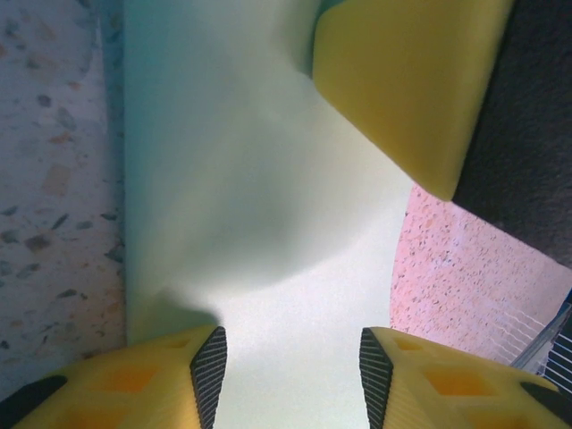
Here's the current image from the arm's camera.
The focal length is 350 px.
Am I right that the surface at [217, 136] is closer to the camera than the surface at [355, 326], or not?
yes
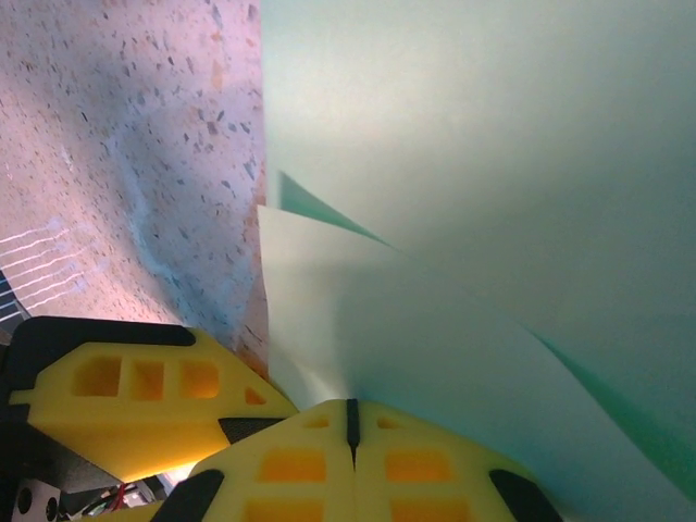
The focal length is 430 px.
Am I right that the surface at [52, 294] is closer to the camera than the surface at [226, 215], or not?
no
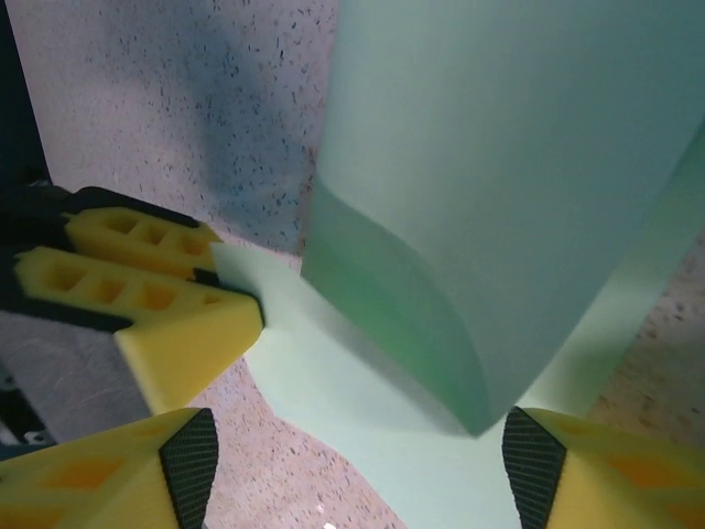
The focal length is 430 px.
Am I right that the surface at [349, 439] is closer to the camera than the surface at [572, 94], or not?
no
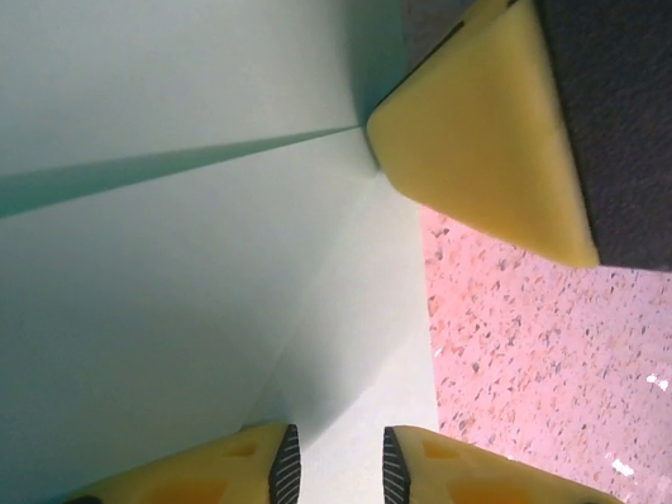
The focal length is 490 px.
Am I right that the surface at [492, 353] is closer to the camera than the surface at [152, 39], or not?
no
